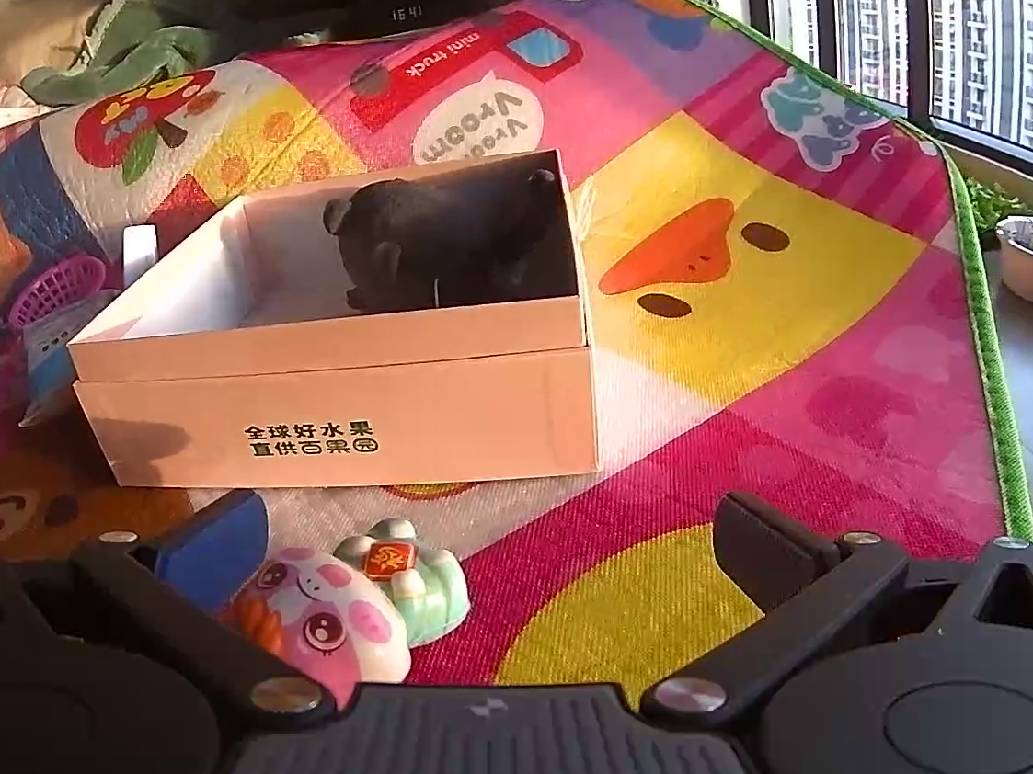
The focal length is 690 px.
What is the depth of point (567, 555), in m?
0.207
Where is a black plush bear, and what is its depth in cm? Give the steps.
Position in the image: (441, 244)
Endpoints: (342, 261), (568, 222)
Apparent span = √((568 - 342)² + (261 - 222)²) = 229 px
Actual span ≈ 11.4 cm
Distance from the camera = focal length · actual span / apparent span = 690 · 11.4 / 229 = 34.3 cm
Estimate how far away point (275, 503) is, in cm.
24.7
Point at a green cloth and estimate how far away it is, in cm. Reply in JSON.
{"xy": [146, 33], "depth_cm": 89.6}
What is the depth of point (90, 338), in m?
0.242
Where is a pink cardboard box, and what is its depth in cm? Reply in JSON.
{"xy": [341, 419], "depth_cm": 23.2}
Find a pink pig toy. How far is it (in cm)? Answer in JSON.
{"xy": [321, 620], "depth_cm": 14.9}
